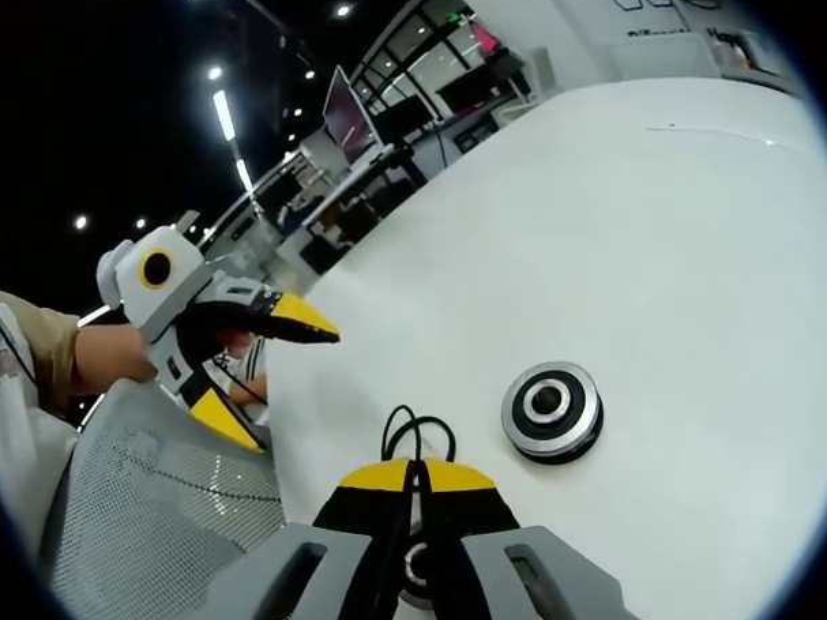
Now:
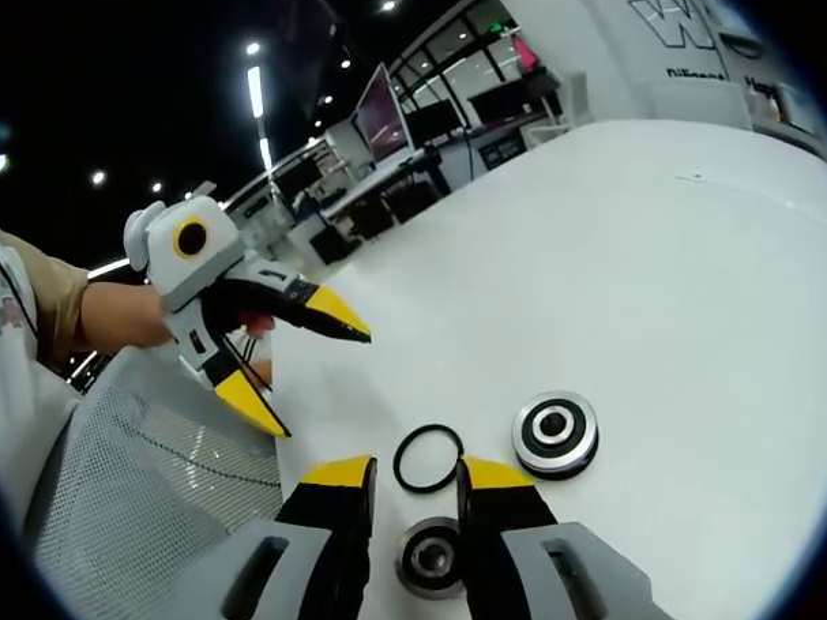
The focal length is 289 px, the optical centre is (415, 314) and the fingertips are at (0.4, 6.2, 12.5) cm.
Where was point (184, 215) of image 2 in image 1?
[147, 248]
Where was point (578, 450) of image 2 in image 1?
[579, 426]
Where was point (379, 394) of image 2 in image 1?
[366, 393]
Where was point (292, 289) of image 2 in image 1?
[257, 301]
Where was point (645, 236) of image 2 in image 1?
[624, 191]
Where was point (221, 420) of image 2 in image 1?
[212, 441]
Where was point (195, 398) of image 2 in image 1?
[186, 423]
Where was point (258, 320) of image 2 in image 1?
[236, 339]
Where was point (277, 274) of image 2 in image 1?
[244, 289]
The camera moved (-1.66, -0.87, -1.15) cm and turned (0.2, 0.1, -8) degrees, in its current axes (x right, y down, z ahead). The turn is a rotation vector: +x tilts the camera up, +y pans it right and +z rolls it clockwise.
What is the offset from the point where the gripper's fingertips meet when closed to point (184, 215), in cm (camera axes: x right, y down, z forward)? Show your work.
Same point in image 1: (147, 248)
Lens distortion: too large to triangulate
Estimated depth ≈ 14.0 cm
Right of the camera ≈ -15.6 cm
Down from the camera ≈ -6.7 cm
From the fingertips = (right, down, depth) − fingertips = (-15.6, -6.7, 14.0) − (0.4, 6.2, 12.5) = (-16.0, -12.9, 1.5) cm
If I closed now, would that point be between the fingertips? no
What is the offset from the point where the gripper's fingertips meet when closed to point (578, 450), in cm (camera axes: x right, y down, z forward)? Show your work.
Same point in image 1: (579, 426)
Lens distortion: too large to triangulate
Estimated depth ≈ 10.2 cm
Right of the camera ≈ 7.1 cm
Down from the camera ≈ 5.9 cm
From the fingertips = (right, down, depth) − fingertips = (7.1, 5.9, 10.2) − (0.4, 6.2, 12.5) = (6.7, -0.3, -2.3) cm
If I closed now, would that point be between the fingertips? no
